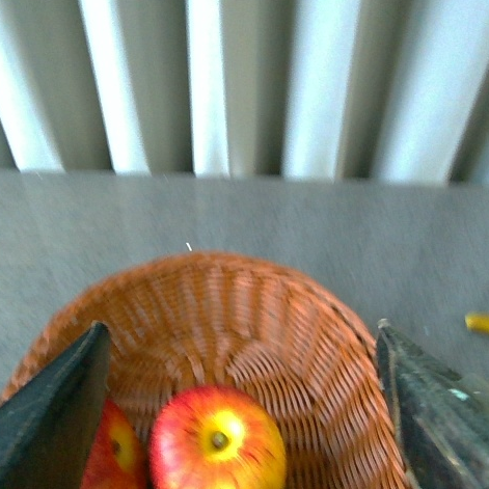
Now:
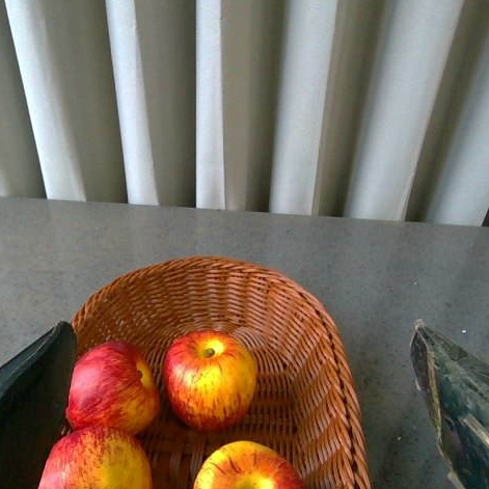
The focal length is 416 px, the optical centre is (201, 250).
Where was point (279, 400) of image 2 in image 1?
[309, 456]
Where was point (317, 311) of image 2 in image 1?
[358, 336]
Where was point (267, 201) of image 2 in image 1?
[279, 162]
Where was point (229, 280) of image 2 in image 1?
[237, 282]
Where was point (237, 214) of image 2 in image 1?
[244, 183]
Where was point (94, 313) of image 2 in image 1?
[58, 341]
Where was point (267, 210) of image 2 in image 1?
[280, 172]
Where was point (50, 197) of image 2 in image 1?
[20, 168]
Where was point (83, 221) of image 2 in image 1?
[59, 197]
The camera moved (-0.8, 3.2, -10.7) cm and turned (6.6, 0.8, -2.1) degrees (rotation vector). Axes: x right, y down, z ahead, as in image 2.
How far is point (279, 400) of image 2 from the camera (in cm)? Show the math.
Same point in image 1: (309, 456)
Lens distortion: small
With the camera's turn undone = (309, 456) rotated by (-6.6, -0.8, 2.1) degrees = (301, 523)
Disparity in y = 523 - 400 = 123 px
Pixels from centre = 523 - 250 = 273 px
Depth = (focal length * move down - pixels from centre * move ahead) / disparity = (416 * 3.2 - 273 * (-10.7)) / 123 = (1331.2 - (-2921.1)) / 123 = 4252.3 / 123 = 34.6 cm
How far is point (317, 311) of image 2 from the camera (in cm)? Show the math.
Same point in image 1: (358, 336)
Lens distortion: small
With the camera's turn undone = (358, 336) rotated by (-6.6, -0.8, 2.1) degrees = (352, 393)
Disparity in y = 393 - 311 = 82 px
Pixels from centre = 393 - 250 = 143 px
Depth = (focal length * move down - pixels from centre * move ahead) / disparity = (416 * 3.2 - 143 * (-10.7)) / 82 = (1331.2 - (-1530.1)) / 82 = 2861.3 / 82 = 34.9 cm
